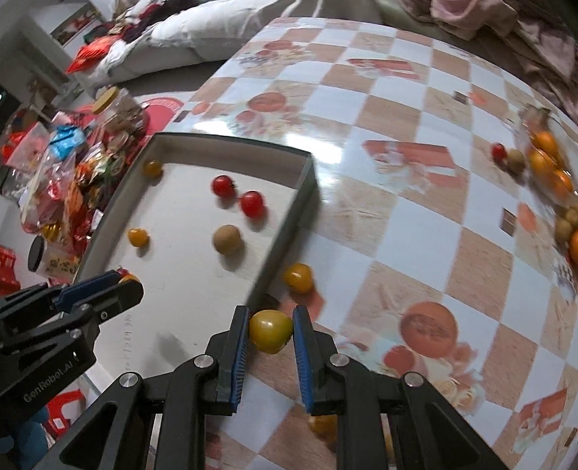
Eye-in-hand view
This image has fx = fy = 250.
Q1. What's the distance from my viewpoint to the surface at (290, 139)? (Unit: inches)
A1. 9.9 in

Q2. how far away is the surface at (437, 145) from the camera in this shot
(Unit: inches)
A2. 8.4 in

Q3. The surface at (309, 270) is how far from the surface at (290, 139)? (Unit: inches)
A3. 5.7 in

